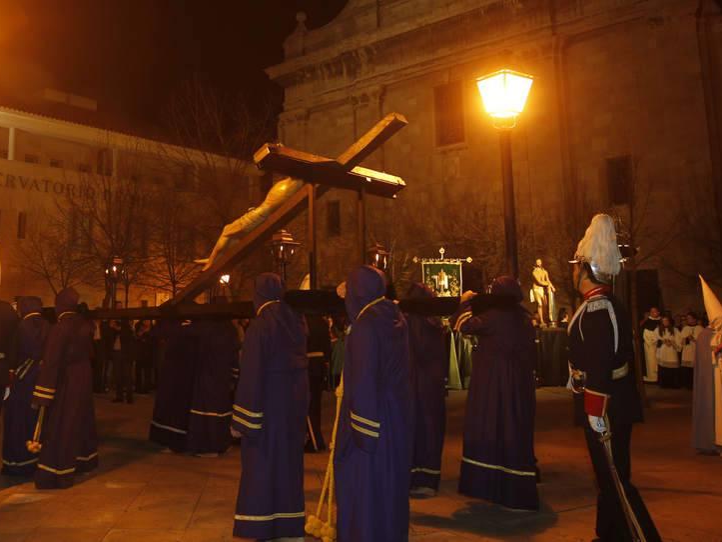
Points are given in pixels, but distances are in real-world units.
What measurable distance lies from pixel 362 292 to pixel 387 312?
24cm

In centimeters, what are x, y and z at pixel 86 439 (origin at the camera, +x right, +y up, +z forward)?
(-343, -210, 790)

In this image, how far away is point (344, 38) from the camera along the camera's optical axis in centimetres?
3278

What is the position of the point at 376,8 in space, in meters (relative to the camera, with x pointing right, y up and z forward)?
(0.80, 13.05, 31.53)

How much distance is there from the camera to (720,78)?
23.0 meters

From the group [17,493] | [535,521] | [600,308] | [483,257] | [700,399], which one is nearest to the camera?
[600,308]

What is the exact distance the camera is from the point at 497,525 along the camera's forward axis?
5825 millimetres

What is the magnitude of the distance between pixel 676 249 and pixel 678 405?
10426 millimetres

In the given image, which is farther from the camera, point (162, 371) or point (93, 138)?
point (93, 138)

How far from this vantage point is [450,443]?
33.5 ft

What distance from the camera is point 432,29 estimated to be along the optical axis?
29612 mm

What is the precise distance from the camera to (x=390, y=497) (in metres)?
4.39

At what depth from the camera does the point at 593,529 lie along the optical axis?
5.61 metres

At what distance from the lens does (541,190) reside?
2657cm

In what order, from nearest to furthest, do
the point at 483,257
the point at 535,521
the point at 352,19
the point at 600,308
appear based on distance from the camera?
the point at 600,308 → the point at 535,521 → the point at 483,257 → the point at 352,19

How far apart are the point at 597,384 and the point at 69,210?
33.5 m

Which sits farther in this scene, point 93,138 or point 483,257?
point 93,138

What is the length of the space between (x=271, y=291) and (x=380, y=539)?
2469 millimetres

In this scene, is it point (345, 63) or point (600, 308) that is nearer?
point (600, 308)

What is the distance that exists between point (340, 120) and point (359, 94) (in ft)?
5.55

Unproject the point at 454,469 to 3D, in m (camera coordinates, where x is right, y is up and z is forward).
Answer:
(1.23, -2.59, 8.27)

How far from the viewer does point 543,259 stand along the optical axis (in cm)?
2491

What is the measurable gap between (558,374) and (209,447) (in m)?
11.5
